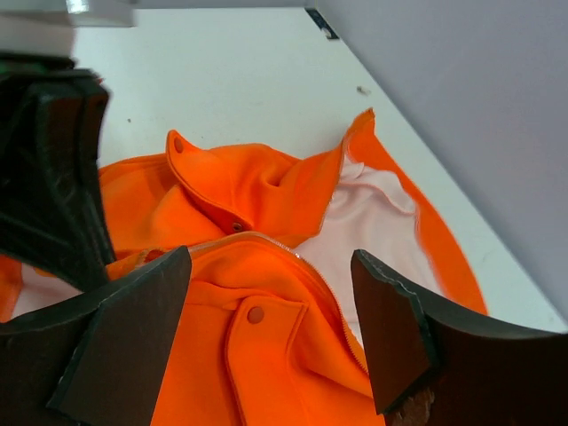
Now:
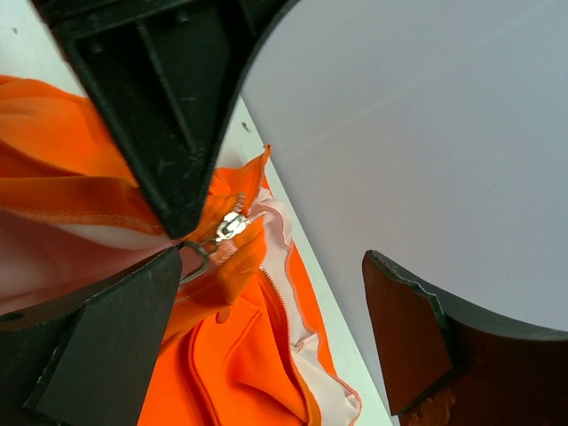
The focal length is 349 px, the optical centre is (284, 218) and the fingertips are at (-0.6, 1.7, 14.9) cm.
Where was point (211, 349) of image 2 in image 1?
[257, 344]
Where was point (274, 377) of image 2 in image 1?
[336, 364]
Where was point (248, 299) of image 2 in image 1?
[286, 297]
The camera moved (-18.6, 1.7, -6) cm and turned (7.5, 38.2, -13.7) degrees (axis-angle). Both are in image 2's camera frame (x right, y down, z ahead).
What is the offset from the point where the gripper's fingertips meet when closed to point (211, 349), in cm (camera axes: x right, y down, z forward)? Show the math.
Same point in image 1: (257, 344)
Lens distortion: small
Without the rotation = (257, 344) rotated by (-7.5, -38.2, 13.7) degrees = (-110, 414)
Parallax in x = -110 - 211 = -321 px
Pixels from centre = -110 - 284 = -394 px
Depth = (focal length × move right - pixels from centre × move ahead) / parallax = (349 × (-18.6) - (-394) × (-6)) / (-321) = (-6491.4 - 2364) / (-321) = -8855.4 / (-321) = 27.6 cm
Right of the camera = (x - centre x) × depth / focal length = (211 - 284) × 27.6 / 349 = -5.8 cm
Down from the camera = (y - centre y) × depth / focal length = (349 - 218) × 27.6 / 349 = 10.4 cm
Offset = (right, down, depth) - fingertips = (-5.8, 10.4, 27.6) - (-0.6, 1.7, 14.9) = (-5.2, 8.7, 12.7) cm
Is that point where the fingertips would close? no
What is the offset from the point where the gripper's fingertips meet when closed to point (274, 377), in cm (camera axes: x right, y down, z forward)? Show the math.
Same point in image 1: (336, 364)
Lens distortion: small
Without the rotation = (336, 364) rotated by (-7.5, -38.2, 13.7) degrees = (23, 434)
Parallax in x = 23 - 274 = -251 px
Pixels from centre = 23 - 284 = -261 px
Depth = (focal length × move right - pixels from centre × move ahead) / parallax = (349 × (-18.6) - (-261) × (-6)) / (-251) = (-6491.4 - 1566) / (-251) = -8057.4 / (-251) = 32.1 cm
Right of the camera ≈ -0.9 cm
Down from the camera ≈ 14.8 cm
Offset = (right, down, depth) - fingertips = (-0.9, 14.8, 32.1) - (-0.6, 1.7, 14.9) = (-0.3, 13.1, 17.2) cm
Is that point where the fingertips would close? no
